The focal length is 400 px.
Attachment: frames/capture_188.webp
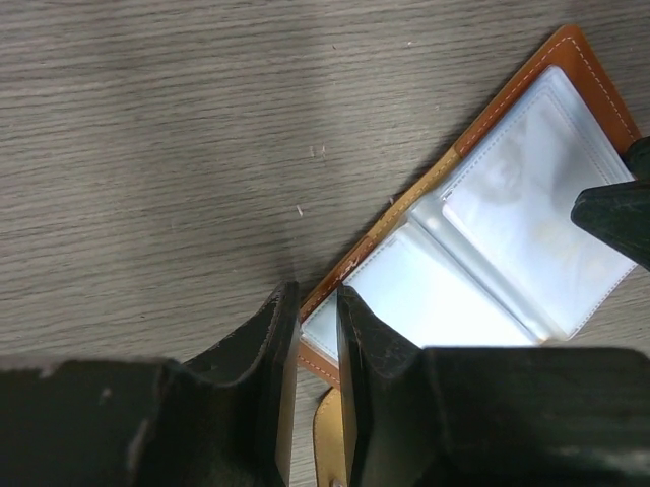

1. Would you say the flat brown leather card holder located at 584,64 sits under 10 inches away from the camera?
yes
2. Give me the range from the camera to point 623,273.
around 6.7 inches
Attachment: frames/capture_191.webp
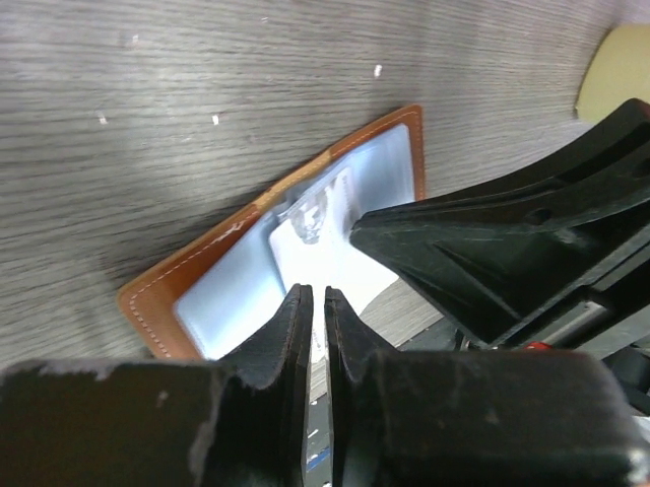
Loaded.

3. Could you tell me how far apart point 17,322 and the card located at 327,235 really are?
around 4.5 inches
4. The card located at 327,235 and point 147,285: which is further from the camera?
the card located at 327,235
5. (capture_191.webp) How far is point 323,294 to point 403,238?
around 2.0 inches
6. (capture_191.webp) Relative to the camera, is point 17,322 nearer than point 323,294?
yes
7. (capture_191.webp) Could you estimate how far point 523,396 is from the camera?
around 1.3 inches
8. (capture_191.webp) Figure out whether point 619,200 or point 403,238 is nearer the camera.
point 619,200
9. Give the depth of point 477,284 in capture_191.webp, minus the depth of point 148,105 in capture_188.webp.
1.6 inches
